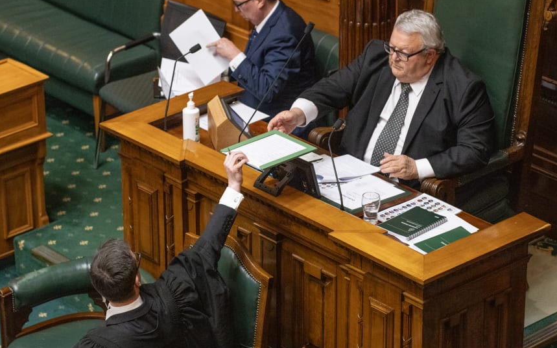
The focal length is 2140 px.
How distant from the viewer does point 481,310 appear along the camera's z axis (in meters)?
7.20

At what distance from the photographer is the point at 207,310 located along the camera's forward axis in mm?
7186

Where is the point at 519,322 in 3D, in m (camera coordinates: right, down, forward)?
(0.84, 0.52, 7.50)

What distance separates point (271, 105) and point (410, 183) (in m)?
1.62

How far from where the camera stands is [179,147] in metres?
8.59

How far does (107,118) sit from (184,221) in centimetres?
477

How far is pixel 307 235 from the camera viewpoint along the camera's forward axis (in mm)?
7573

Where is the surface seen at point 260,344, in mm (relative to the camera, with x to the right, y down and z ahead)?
(-62, 582, 7321)

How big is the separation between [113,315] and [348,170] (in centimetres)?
194

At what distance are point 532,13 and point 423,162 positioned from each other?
0.83 m

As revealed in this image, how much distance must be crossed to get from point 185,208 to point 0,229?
2.54 m

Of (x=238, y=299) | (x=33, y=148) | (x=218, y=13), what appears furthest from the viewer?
(x=218, y=13)

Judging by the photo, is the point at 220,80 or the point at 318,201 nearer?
the point at 318,201

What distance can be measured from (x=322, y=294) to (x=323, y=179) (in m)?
0.62

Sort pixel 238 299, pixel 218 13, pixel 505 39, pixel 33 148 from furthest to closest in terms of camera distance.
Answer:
pixel 218 13, pixel 33 148, pixel 505 39, pixel 238 299

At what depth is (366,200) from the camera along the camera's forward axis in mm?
7530

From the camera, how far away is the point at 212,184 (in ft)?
27.2

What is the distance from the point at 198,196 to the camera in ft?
27.9

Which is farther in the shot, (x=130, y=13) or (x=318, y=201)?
(x=130, y=13)

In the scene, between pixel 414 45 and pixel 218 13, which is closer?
pixel 414 45

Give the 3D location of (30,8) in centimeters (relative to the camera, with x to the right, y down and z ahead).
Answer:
(-171, -114, 1483)

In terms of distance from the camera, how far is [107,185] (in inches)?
485

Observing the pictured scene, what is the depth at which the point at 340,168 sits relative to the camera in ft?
27.4
